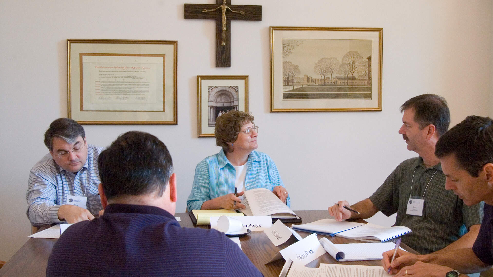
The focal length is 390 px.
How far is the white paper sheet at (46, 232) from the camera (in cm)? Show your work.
Edges: (29, 237), (60, 224)
Real span ≈ 16.6 cm
Span in pixels = √((60 − 29)² + (237 − 224)²) = 34 px
Depth = focal length × real span ÷ span in pixels = 390 × 16.6 ÷ 34 = 190.4 cm
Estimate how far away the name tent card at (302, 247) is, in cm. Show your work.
Edges: (285, 260), (320, 242)
Real span ≈ 15.3 cm
Span in pixels = √((320 − 285)² + (260 − 242)²) = 39 px
Depth = focal length × real span ÷ span in pixels = 390 × 15.3 ÷ 39 = 153.0 cm
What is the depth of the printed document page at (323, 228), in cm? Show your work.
Edges: (291, 226), (364, 224)
Real span ≈ 36.2 cm
Span in pixels = √((364 − 291)² + (226 − 224)²) = 73 px
Depth = focal length × real span ÷ span in pixels = 390 × 36.2 ÷ 73 = 193.4 cm
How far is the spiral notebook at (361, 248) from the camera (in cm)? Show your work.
Edges: (319, 241), (394, 247)
Real span ≈ 30.9 cm
Span in pixels = √((394 − 319)² + (247 − 241)²) = 75 px
Depth = focal length × real span ÷ span in pixels = 390 × 30.9 ÷ 75 = 160.7 cm
